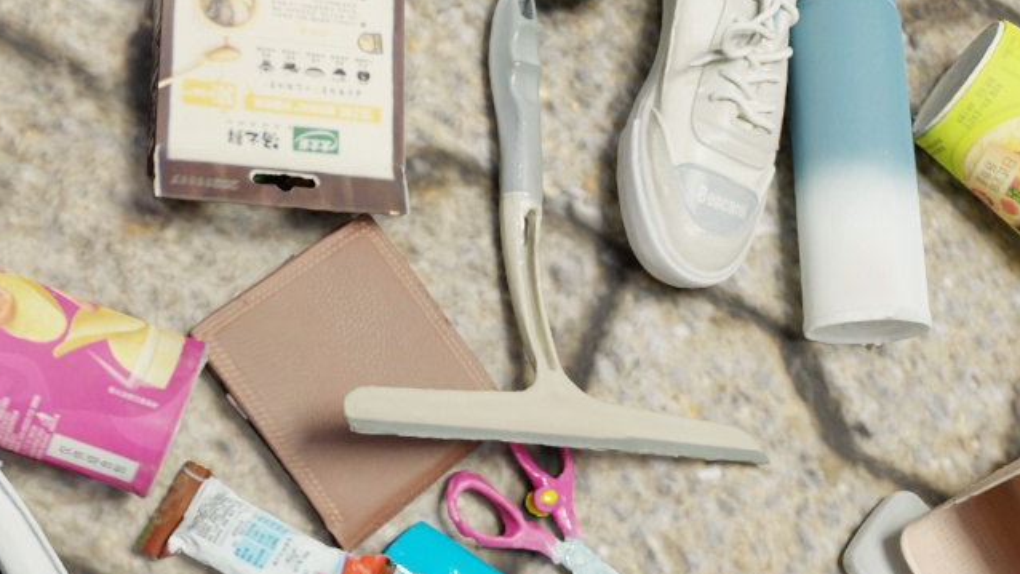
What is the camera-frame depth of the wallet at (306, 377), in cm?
66.1
